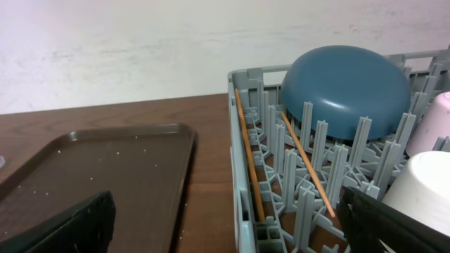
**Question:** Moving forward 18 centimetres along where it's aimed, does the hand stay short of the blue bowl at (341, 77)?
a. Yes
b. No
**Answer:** a. Yes

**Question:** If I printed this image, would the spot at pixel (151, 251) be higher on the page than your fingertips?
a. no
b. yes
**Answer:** a. no

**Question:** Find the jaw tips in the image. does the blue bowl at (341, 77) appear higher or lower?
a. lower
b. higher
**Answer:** b. higher

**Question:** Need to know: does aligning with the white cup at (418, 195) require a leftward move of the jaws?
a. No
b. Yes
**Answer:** a. No

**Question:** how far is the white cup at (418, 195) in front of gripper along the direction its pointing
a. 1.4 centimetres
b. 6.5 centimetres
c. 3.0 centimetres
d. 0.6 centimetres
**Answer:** b. 6.5 centimetres

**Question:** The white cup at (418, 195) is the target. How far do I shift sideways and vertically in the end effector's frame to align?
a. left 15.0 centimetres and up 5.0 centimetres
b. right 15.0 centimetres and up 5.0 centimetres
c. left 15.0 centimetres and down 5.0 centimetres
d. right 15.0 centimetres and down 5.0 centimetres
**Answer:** d. right 15.0 centimetres and down 5.0 centimetres

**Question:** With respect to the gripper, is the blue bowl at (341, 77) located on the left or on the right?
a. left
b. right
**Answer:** b. right

